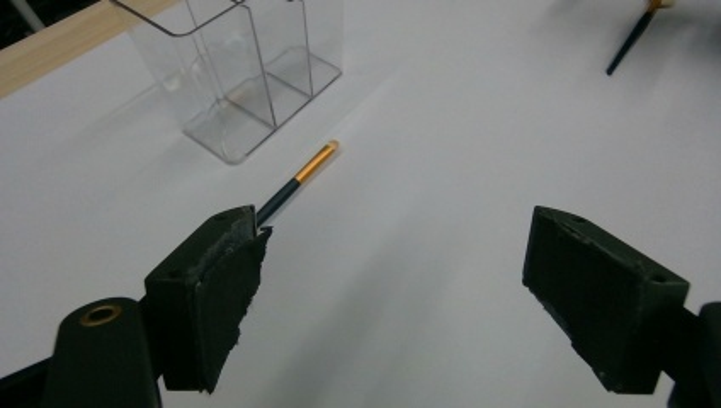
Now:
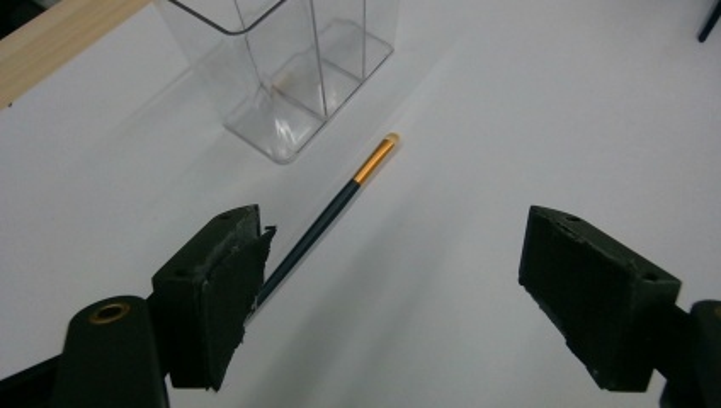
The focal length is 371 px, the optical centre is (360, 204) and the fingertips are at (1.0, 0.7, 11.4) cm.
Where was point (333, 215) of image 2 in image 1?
[273, 208]
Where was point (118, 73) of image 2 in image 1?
[91, 87]
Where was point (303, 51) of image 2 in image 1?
[259, 74]
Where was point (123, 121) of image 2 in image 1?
[90, 126]
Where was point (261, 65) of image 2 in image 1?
[218, 82]
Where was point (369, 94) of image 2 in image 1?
[317, 108]
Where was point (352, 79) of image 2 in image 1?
[302, 95]
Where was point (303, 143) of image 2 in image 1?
[253, 147]
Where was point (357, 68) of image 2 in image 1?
[306, 86]
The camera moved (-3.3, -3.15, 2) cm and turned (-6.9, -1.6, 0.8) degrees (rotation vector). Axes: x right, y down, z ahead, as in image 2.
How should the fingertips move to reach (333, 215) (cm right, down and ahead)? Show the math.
Same point in image 1: (273, 208)
Lens distortion: small
Without the rotation = (273, 208) rotated by (6.9, 1.6, -0.8) degrees = (283, 164)
Disparity in y = 164 - 215 = -51 px
Pixels from centre = 164 - 204 = -40 px
Depth = (focal length · move down - pixels from centre · move ahead) / disparity = (371 · (-3.15) - (-40) · 2) / (-51) = (-1168.65 - (-80)) / (-51) = -1088.65 / (-51) = 21.3 cm
Right of the camera = (x - centre x) · depth / focal length = (333 - 360) · 21.3 / 371 = -1.6 cm
Down from the camera = (y - centre y) · depth / focal length = (215 - 204) · 21.3 / 371 = 0.6 cm
Offset = (right, down, depth) - fingertips = (-1.6, 0.6, 21.3) - (1.0, 0.7, 11.4) = (-2.6, -0.1, 9.9) cm
Between the fingers? no
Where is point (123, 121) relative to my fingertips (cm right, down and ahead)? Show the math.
Same point in image 1: (90, 126)
Lens distortion: small
Without the rotation = (90, 126) rotated by (6.9, 1.6, -0.8) degrees = (96, 84)
Disparity in y = 84 - 121 = -37 px
Pixels from centre = 84 - 204 = -120 px
Depth = (focal length · move down - pixels from centre · move ahead) / disparity = (371 · (-3.15) - (-120) · 2) / (-37) = (-1168.65 - (-240)) / (-37) = -928.65 / (-37) = 25.1 cm
Right of the camera ≈ -16.3 cm
Down from the camera ≈ -5.7 cm
Offset = (right, down, depth) - fingertips = (-16.3, -5.7, 25.1) - (1.0, 0.7, 11.4) = (-17.3, -6.4, 13.7) cm
Between the fingers? no
